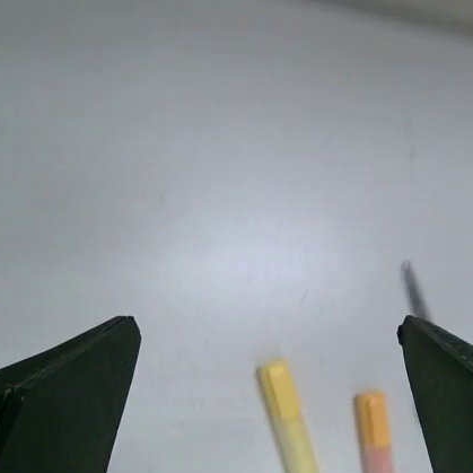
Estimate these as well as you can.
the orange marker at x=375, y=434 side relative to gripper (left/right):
Right.
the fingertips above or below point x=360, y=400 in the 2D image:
Above.
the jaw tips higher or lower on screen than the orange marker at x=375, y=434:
Higher.
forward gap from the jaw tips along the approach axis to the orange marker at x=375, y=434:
4.9 cm.
